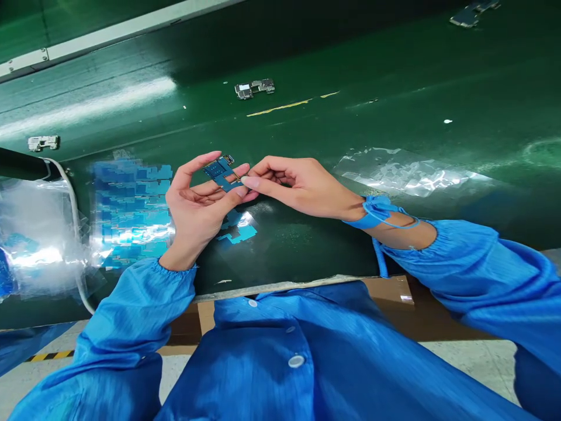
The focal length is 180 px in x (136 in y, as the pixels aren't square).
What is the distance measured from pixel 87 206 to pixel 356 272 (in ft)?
1.584

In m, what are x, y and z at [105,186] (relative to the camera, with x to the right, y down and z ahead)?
(-0.317, -0.058, 0.270)

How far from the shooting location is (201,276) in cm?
28.8

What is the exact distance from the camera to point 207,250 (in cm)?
29.1

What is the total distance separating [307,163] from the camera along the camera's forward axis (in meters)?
0.204

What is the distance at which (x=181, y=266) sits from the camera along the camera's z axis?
224 millimetres

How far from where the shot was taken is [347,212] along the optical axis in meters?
0.228

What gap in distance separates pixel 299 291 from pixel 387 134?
1.309 feet

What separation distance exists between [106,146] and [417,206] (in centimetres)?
55.3

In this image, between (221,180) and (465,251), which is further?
(465,251)

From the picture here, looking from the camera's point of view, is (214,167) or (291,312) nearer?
(214,167)

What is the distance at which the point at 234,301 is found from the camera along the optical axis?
0.382 m

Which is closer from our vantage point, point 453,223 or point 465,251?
point 465,251

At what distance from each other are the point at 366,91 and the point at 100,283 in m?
0.611

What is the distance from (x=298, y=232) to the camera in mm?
304

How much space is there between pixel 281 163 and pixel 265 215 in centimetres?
12.2

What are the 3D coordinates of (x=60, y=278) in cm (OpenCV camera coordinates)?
(-39.5, 16.6, 24.8)

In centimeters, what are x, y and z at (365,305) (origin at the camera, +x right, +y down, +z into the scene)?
(17.2, 26.8, 43.8)

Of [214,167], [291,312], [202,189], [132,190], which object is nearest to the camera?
[214,167]

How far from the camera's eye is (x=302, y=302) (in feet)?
1.124

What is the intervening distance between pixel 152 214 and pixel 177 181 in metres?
0.150

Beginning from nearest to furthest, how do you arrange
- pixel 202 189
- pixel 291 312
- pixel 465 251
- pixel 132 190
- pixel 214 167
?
pixel 214 167 → pixel 202 189 → pixel 465 251 → pixel 132 190 → pixel 291 312

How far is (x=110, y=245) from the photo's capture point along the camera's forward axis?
26.5 cm
